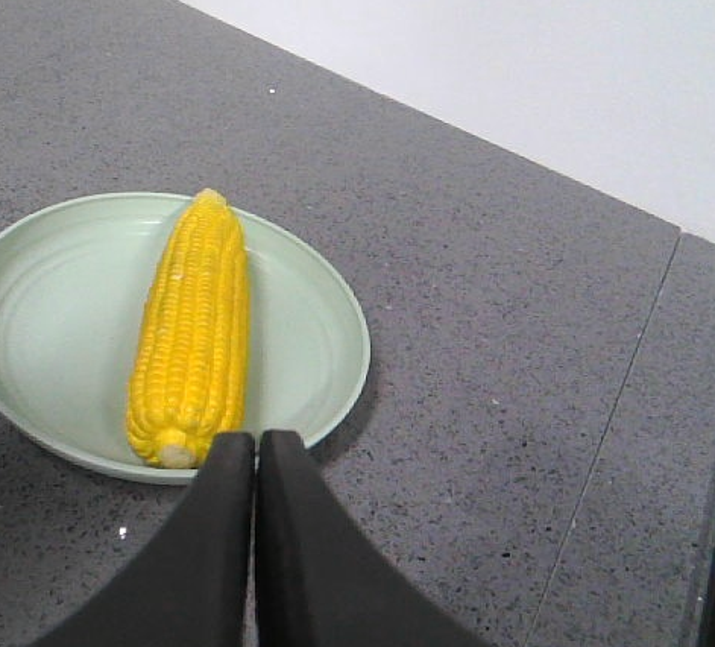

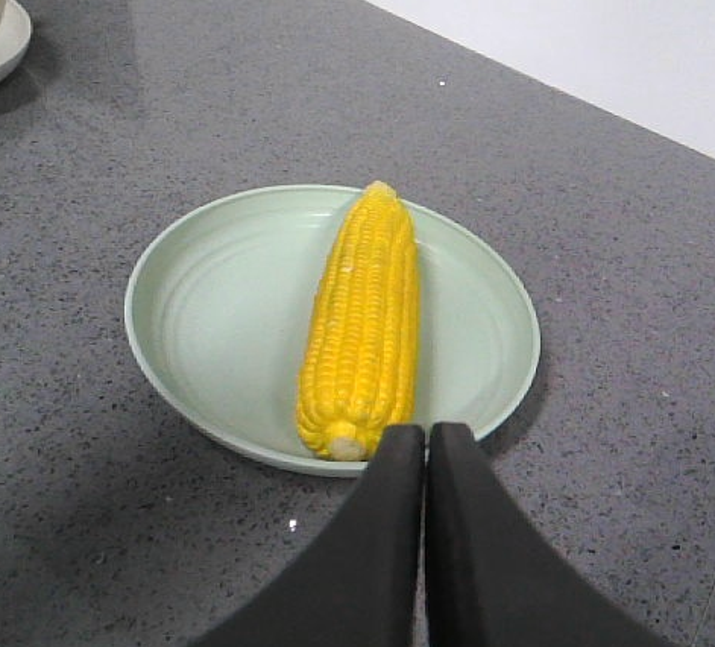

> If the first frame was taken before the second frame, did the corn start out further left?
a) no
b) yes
b
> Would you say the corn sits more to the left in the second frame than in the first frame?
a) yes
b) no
b
